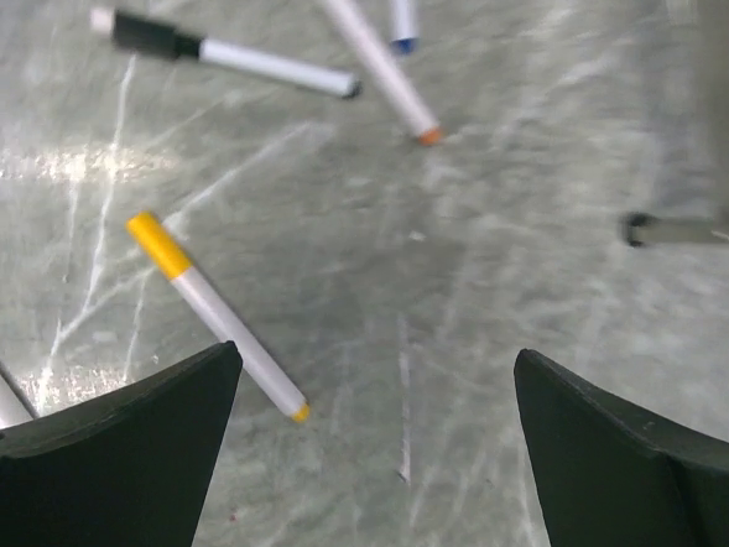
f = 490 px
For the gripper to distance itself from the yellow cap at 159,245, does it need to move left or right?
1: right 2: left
1
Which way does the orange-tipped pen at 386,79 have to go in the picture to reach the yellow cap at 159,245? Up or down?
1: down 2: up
1
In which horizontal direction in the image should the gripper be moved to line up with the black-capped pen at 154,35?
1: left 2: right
1
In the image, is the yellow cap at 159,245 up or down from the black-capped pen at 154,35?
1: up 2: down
2
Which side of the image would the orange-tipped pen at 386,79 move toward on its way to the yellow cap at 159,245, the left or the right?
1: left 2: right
1
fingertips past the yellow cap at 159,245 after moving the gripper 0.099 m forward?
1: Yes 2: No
1
